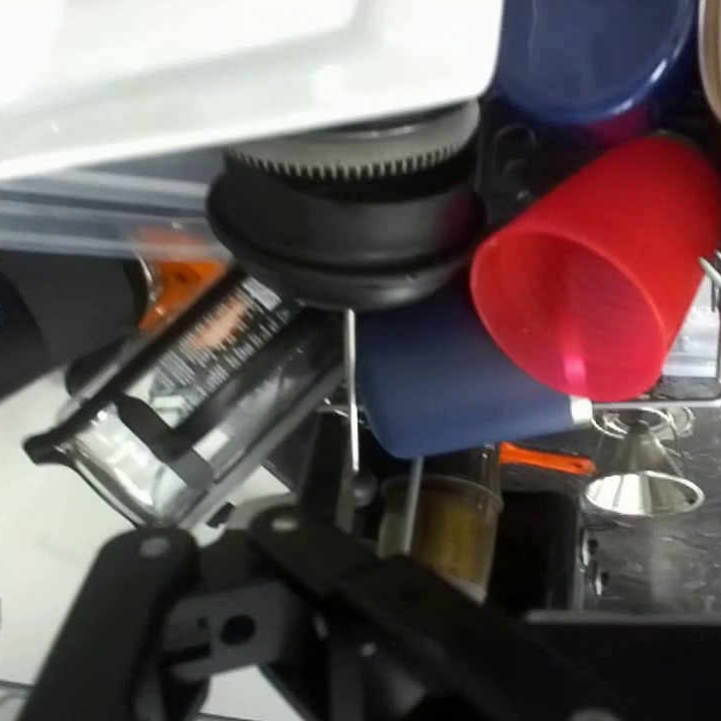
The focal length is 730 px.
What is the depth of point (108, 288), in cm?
41.8
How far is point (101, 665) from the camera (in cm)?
8.4
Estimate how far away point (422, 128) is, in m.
0.233
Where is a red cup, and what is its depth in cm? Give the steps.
Location: (586, 271)
Endpoints: (537, 380), (648, 137)
Span in pixels = √((648 − 537)² + (380 − 137)²) = 267 px
Actual span ≈ 10.1 cm
Depth = focal length × actual span ÷ span in pixels = 730 × 10.1 ÷ 267 = 27.6 cm
